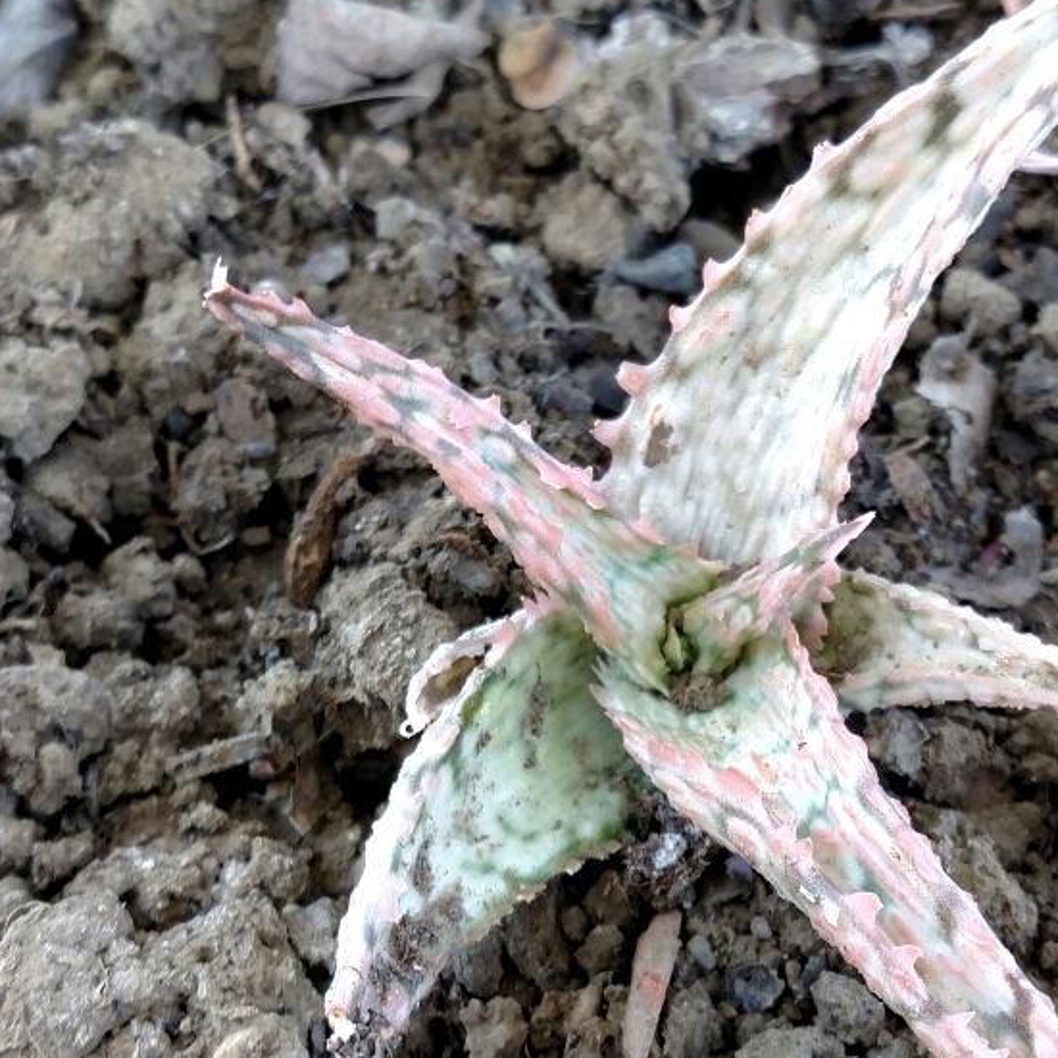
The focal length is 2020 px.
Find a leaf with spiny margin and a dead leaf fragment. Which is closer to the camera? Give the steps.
Leaf with spiny margin: pixel (866, 266), depth ~ 18.1 cm
Dead leaf fragment: pixel (366, 50), depth ~ 25.0 cm
Compare the depths: 18.1 < 25.0
Answer: leaf with spiny margin
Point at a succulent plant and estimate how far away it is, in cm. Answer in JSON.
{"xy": [755, 599], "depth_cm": 17.4}
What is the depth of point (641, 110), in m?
0.25
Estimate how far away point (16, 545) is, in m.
0.21
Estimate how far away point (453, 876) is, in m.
0.18
